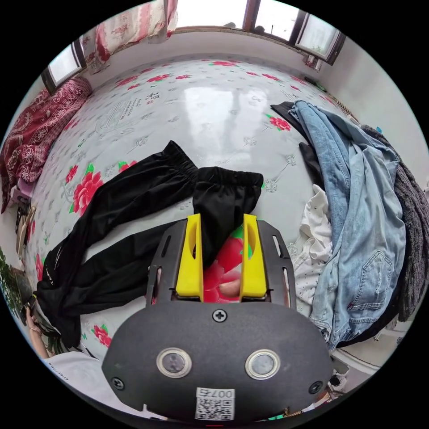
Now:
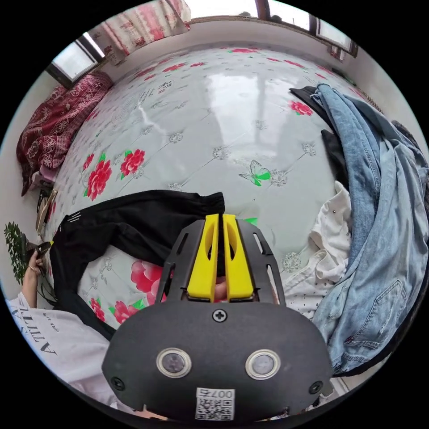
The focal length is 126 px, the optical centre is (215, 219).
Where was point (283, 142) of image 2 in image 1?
[270, 155]
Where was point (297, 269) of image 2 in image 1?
[296, 255]
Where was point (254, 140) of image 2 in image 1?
[247, 155]
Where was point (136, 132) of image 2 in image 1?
[129, 142]
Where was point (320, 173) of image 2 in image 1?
[300, 179]
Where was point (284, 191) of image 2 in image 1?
[276, 196]
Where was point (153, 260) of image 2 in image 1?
hidden
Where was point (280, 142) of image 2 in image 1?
[268, 155]
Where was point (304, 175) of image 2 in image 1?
[289, 182]
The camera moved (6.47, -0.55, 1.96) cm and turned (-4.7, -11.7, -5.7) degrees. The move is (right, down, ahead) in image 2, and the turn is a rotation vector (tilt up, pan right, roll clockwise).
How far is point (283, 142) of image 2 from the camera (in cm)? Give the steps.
Same point in image 1: (270, 155)
Lens distortion: too large to triangulate
Estimated depth: about 20.3 cm
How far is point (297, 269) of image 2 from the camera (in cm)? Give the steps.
Same point in image 1: (296, 255)
Lens distortion: too large to triangulate
Estimated depth: about 16.7 cm
